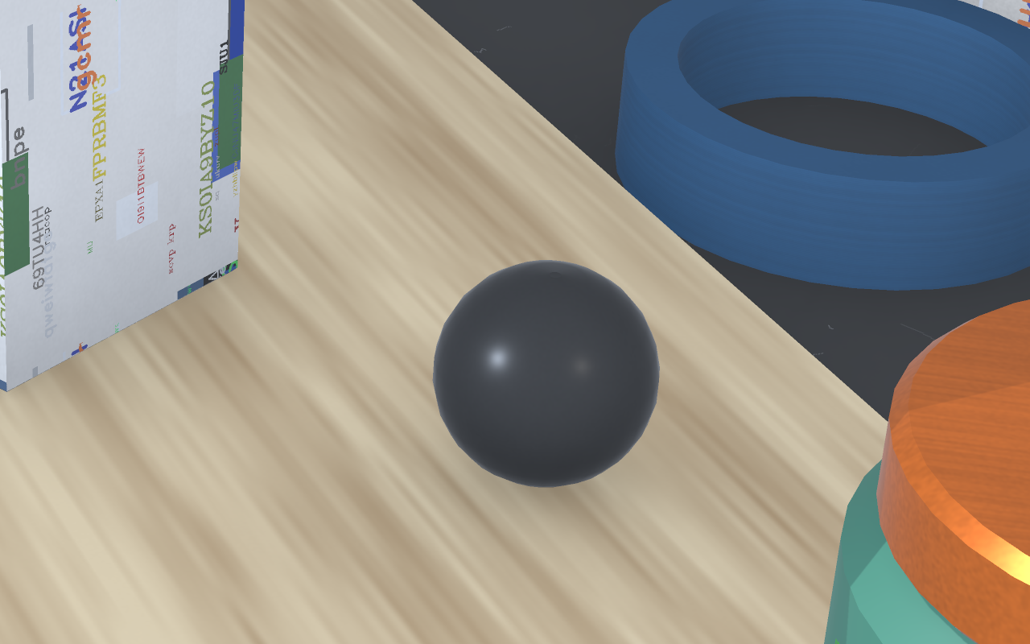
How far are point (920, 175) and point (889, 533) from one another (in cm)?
22.3

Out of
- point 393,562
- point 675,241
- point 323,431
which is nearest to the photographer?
point 393,562

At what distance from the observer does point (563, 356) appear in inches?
17.64

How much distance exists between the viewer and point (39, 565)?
1.448 feet

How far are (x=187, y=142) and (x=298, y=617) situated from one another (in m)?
0.103

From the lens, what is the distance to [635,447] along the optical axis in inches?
19.03

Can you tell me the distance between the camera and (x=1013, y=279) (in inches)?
22.30

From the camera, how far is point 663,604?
0.444 meters

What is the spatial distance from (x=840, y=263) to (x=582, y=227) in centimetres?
5.1

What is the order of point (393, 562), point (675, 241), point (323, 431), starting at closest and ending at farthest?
point (393, 562)
point (323, 431)
point (675, 241)

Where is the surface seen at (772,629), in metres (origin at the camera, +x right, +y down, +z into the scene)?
(0.040, 0.048, 0.441)

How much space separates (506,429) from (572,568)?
24mm

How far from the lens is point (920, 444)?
331 millimetres

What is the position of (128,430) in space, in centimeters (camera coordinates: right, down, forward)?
(-6.5, 1.8, 47.7)

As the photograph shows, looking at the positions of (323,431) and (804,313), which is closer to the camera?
(323,431)

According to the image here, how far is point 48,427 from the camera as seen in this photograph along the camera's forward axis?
0.475m

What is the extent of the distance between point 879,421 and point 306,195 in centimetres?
12.6

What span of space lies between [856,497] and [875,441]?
0.136m

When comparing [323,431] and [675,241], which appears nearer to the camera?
[323,431]

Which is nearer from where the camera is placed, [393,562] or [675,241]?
[393,562]

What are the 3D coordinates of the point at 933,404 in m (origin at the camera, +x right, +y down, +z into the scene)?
(0.050, 0.010, 0.339)

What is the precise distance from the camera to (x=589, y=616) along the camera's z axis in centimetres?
44.0

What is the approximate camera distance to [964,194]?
0.551m
